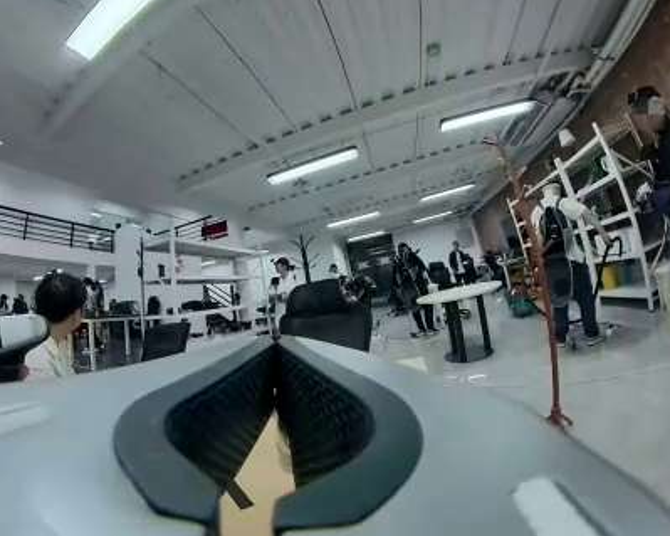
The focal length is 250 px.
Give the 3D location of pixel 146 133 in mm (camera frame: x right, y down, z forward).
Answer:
(-1773, -1253, 1768)

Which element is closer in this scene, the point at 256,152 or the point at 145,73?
the point at 145,73

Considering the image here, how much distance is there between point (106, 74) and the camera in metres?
0.88

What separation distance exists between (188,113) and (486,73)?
9.641 feet

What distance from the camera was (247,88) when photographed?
5.451 feet

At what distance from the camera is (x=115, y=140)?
167.9cm

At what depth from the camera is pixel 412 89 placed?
2.14 meters

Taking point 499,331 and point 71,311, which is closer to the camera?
point 71,311

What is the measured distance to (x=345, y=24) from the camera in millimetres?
1281

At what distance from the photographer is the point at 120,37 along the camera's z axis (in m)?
0.71

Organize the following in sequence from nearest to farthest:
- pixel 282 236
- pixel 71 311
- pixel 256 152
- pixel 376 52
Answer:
pixel 71 311 → pixel 376 52 → pixel 256 152 → pixel 282 236

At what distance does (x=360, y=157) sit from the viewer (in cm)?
336.7

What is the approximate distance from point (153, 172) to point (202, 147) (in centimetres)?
84.2

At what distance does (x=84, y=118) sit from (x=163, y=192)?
1.68m

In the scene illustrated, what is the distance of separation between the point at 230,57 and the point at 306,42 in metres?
0.57

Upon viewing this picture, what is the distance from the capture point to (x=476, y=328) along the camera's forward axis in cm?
370.8

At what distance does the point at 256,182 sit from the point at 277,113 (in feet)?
4.88

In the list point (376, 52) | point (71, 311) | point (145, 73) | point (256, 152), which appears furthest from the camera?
point (256, 152)

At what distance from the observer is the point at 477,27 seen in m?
1.44

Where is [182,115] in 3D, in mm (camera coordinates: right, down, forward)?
(-1325, -1339, 1709)

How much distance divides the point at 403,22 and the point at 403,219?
3871 millimetres

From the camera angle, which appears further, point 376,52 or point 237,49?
point 376,52

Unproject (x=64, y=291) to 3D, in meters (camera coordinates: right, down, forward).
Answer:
(-0.912, 0.129, 0.584)
